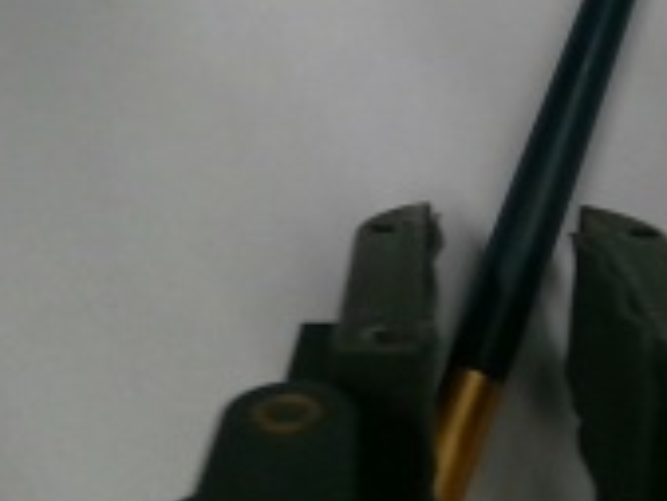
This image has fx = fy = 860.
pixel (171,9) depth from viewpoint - 128 millimeters
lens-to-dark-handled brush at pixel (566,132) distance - 116 millimeters
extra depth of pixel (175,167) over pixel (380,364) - 53 millimeters
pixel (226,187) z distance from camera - 121 millimeters
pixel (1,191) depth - 125 millimeters
